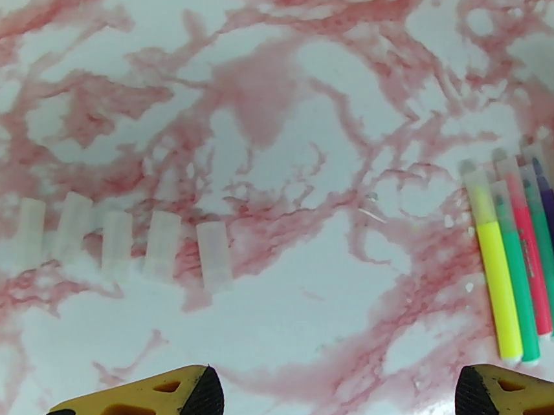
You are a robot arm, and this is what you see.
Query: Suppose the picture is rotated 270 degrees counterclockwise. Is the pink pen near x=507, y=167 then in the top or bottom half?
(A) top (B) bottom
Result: (B)
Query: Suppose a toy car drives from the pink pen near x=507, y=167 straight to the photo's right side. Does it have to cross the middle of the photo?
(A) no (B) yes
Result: (A)
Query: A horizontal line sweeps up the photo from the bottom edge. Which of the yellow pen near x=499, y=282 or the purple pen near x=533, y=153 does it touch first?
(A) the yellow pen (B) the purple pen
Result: (A)
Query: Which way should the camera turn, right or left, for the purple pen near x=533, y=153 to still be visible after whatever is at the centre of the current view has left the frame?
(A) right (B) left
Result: (A)
